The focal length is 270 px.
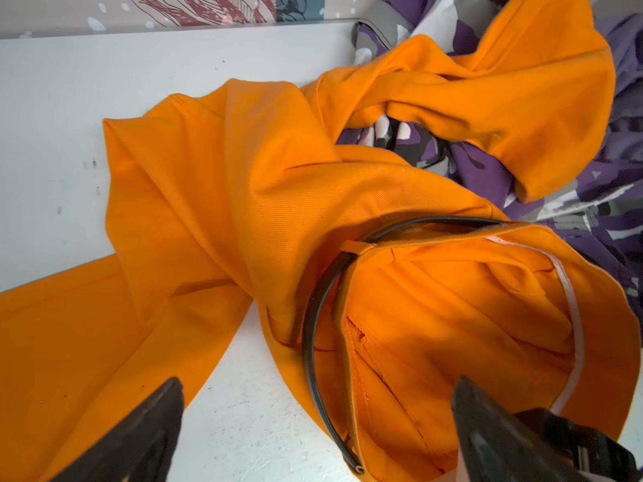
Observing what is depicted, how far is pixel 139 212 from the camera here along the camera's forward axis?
281 mm

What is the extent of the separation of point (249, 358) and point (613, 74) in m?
0.424

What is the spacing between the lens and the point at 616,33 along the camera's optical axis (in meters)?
0.389

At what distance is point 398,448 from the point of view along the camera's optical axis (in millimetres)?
250

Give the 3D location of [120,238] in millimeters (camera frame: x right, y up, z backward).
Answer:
(-202, 3, -269)

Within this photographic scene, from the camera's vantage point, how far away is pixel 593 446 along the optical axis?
0.597ft

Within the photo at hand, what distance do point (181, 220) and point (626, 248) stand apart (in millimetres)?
545

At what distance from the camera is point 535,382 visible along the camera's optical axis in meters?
0.264

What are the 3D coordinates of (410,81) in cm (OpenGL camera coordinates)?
(8.8, 14.8, -26.7)

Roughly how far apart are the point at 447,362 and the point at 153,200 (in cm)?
33.9

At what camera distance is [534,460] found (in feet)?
0.208

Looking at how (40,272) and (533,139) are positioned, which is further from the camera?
(533,139)

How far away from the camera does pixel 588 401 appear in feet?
0.801

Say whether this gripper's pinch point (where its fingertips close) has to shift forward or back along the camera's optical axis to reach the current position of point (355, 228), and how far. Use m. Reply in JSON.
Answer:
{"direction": "forward", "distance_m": 0.122}

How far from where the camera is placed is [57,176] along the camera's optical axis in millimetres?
301

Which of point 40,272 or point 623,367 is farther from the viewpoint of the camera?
point 40,272

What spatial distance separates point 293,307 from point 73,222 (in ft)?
0.873

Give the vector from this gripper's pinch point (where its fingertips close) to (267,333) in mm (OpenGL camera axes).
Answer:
(-41, -20, -118)

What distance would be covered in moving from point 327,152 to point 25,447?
0.331 metres

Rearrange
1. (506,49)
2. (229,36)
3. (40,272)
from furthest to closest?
(229,36), (506,49), (40,272)

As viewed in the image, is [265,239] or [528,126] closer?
[265,239]

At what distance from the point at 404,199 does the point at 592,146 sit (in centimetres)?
22.0

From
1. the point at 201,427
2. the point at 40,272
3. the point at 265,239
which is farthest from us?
the point at 40,272

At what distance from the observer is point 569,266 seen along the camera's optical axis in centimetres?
26.4

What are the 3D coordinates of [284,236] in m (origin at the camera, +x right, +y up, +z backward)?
(-0.026, 0.003, -0.192)

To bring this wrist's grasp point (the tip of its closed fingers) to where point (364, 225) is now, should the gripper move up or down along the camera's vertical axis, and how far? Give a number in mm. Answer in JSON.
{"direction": "up", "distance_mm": 61}

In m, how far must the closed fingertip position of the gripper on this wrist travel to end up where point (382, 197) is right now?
0.158
